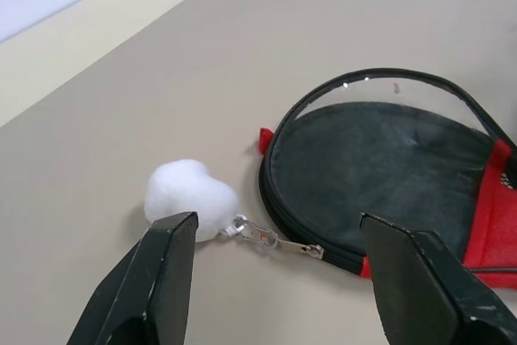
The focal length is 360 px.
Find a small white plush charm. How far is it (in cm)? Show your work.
Position in the image: (180, 186)
Endpoints: (148, 181), (234, 216)
Span in the image = √((234 - 148)² + (216 - 181)²) = 93 px
Real span ≈ 5.4 cm
Distance from the camera = focal length × real span / span in the image = 360 × 5.4 / 93 = 20.9 cm
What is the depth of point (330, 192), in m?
0.22
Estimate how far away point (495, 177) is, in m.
0.22
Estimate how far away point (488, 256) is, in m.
0.19
